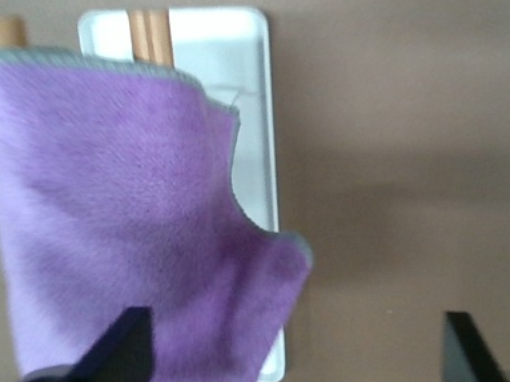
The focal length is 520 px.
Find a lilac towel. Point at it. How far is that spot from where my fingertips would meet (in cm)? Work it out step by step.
Where the fingertips would meet: pixel (299, 343), depth: about 16.4 cm
Lilac towel: pixel (119, 214), depth: about 17.7 cm
Forward = object depth - fingertip depth = 17.7 - 16.4 = 1.3 cm
Right of the fingertips: about -6.3 cm
Down from the fingertips: about -3.9 cm
Total distance = sqrt(forward^2 + right^2 + down^2) = sqrt(1.3^2 + (-6.3)^2 + (-3.9)^2) = 7.5 cm
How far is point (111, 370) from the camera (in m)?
0.124
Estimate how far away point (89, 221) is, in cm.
17.3
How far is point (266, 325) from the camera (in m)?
0.199
